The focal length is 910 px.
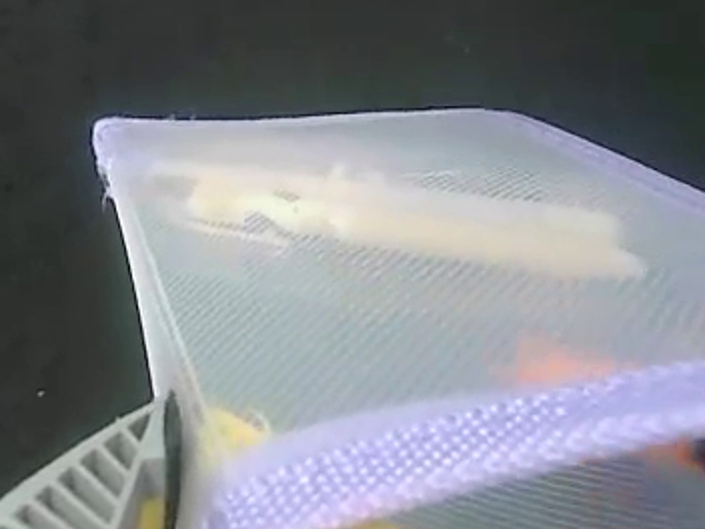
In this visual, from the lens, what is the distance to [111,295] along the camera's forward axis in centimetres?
27.0

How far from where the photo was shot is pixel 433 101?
0.29 metres

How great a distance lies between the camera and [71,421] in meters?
0.27

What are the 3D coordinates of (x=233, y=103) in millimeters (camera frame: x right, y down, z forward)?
(-36, -49, 278)

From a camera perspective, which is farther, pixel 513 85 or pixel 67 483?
pixel 513 85

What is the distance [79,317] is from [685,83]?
0.21 m

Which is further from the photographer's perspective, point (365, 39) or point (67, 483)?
point (365, 39)

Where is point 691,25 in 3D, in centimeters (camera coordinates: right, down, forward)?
(10.9, -7.7, 30.8)

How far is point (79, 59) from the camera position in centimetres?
26.9

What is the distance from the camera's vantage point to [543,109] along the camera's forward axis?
0.977 ft

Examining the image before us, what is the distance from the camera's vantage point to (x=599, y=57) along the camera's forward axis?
0.990 feet

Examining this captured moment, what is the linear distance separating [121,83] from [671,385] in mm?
202

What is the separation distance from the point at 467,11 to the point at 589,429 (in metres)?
0.21

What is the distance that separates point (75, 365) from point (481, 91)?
6.00 inches

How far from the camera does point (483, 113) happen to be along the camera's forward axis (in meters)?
0.29

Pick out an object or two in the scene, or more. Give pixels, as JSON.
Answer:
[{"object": "pouch", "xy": [453, 301]}, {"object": "pale stick", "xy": [415, 219]}]

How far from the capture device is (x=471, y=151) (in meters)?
0.26
